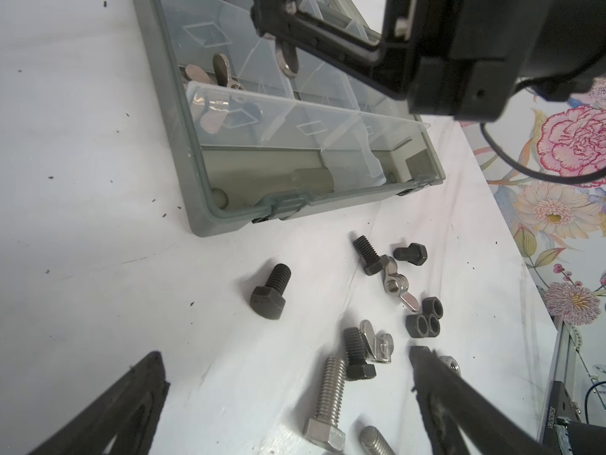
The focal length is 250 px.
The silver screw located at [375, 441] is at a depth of 18.7 centimetres.
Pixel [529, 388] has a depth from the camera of 39.9 centimetres.
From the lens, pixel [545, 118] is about 55.6 centimetres away.
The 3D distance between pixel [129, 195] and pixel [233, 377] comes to 11.9 centimetres.
